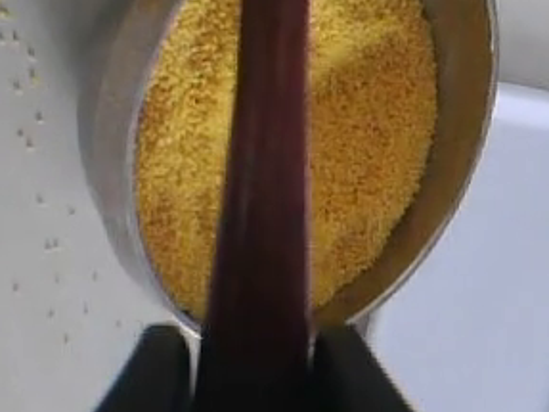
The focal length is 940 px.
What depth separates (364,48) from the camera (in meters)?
0.297

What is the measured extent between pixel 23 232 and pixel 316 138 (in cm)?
9.5

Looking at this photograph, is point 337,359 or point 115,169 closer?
point 337,359

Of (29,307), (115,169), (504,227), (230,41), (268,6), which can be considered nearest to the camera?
(268,6)

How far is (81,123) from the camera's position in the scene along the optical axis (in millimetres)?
253

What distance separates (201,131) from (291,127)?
0.151m

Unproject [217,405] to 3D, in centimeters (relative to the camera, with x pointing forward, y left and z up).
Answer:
(10.5, 0.6, -2.2)

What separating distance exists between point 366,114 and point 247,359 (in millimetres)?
210

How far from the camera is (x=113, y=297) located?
31.9cm

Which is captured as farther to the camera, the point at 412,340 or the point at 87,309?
the point at 412,340

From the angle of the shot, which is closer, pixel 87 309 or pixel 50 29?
pixel 50 29

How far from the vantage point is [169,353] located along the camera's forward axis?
4.21 inches

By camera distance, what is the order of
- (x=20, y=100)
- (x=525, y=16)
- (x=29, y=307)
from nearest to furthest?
1. (x=20, y=100)
2. (x=29, y=307)
3. (x=525, y=16)

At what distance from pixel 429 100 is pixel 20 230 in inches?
5.47

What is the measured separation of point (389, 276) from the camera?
31.0 centimetres

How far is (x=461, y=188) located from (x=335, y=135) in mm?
47

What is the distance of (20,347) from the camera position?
0.301 m

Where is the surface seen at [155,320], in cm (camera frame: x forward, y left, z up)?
(33.4, 4.2, -4.0)

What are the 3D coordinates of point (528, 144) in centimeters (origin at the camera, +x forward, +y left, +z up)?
(44.8, -12.0, 2.9)

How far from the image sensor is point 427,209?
1.039ft

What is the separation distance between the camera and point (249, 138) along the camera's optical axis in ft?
0.346

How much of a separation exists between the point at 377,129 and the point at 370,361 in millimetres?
206

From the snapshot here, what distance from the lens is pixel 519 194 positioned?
45.7cm
